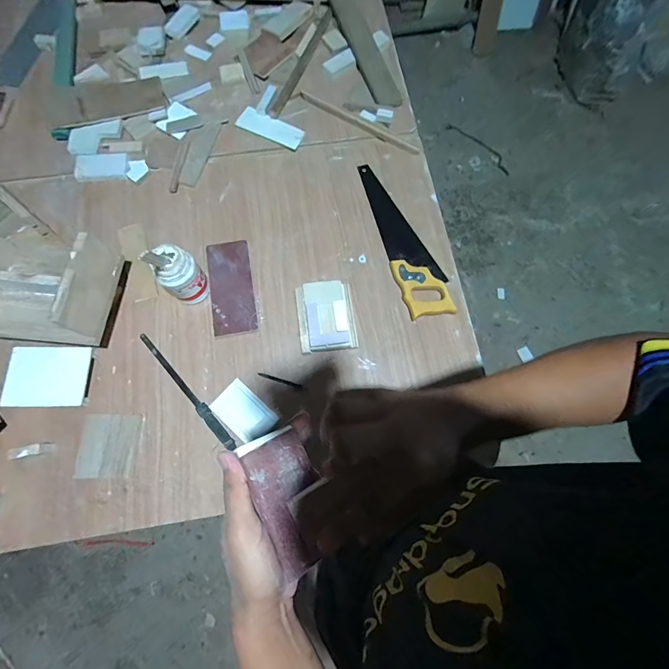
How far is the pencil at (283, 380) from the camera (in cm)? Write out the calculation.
Edge pixels: (258, 373), (303, 388)
Real size across the view ≈ 9.6 cm
Size in the image = √((303 − 258)² + (388 − 373)²) = 47 px
Focal length ≈ 360 px
Depth = focal length × real size / size in the image = 360 × 9.6 / 47 = 73.5 cm
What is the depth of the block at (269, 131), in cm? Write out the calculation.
Edge pixels: (240, 114), (301, 142)
Real size across the view ≈ 16.5 cm
Size in the image = √((301 − 240)² + (142 − 114)²) = 67 px
Depth = focal length × real size / size in the image = 360 × 16.5 / 67 = 88.7 cm
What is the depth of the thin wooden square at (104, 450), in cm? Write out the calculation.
Edge pixels: (78, 446), (138, 445)
Real size across the view ≈ 11.2 cm
Size in the image = √((138 − 78)² + (446 − 445)²) = 60 px
Depth = focal length × real size / size in the image = 360 × 11.2 / 60 = 67.2 cm
